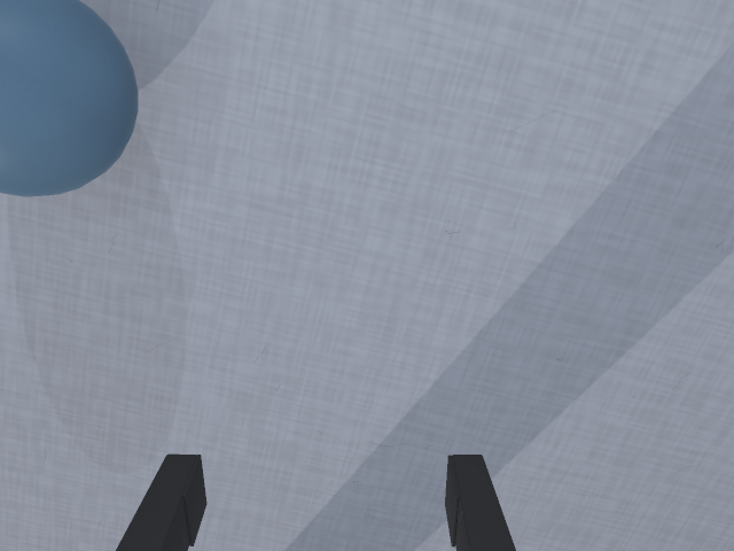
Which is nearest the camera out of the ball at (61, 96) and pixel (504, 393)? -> ball at (61, 96)
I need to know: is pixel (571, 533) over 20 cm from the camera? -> yes
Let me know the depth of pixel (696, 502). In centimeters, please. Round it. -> 31
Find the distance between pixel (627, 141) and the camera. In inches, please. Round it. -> 10
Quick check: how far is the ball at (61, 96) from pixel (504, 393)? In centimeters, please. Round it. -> 22
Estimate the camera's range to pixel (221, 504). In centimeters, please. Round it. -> 32
